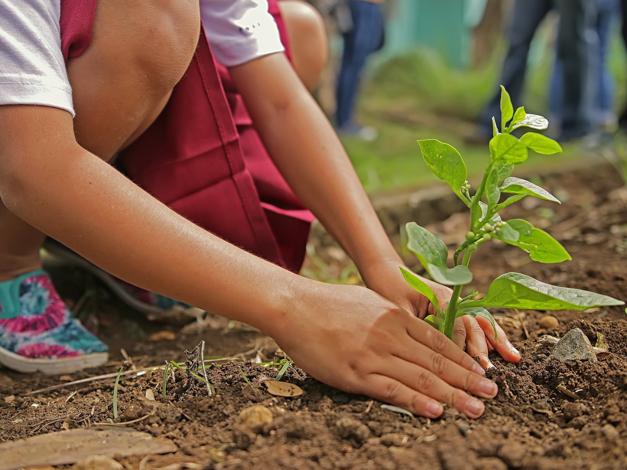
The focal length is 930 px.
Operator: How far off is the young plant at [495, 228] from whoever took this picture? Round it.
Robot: 63cm.
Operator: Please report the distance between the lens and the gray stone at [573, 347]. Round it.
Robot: 70cm.
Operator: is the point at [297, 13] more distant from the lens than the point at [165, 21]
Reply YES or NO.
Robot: YES.
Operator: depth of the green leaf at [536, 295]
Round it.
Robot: 62cm.
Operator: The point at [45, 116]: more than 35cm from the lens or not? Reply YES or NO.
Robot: YES.
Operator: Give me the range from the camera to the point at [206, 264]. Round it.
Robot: 64cm.
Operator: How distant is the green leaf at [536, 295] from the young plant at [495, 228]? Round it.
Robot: 5cm.
